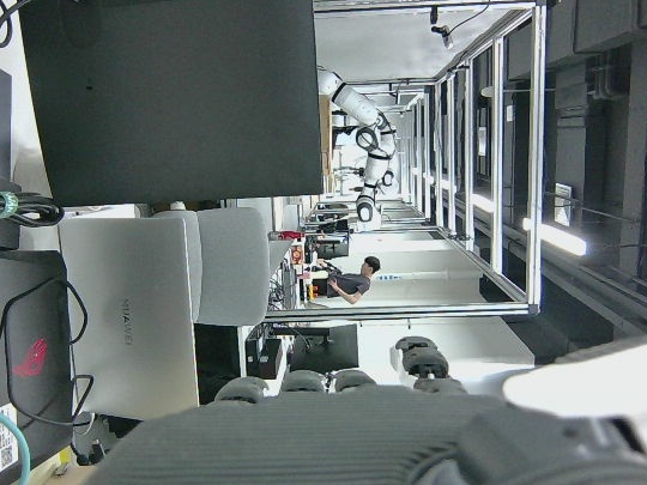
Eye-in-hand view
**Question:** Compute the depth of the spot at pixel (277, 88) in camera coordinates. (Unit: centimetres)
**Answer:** 66.8

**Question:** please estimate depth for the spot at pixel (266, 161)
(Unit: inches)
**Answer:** 27.3

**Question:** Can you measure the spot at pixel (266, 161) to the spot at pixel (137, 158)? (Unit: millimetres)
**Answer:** 164

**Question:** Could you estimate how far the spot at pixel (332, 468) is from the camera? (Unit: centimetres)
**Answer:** 9.0

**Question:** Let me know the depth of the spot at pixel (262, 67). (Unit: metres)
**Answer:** 0.663

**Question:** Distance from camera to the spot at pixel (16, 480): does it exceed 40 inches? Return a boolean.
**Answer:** False

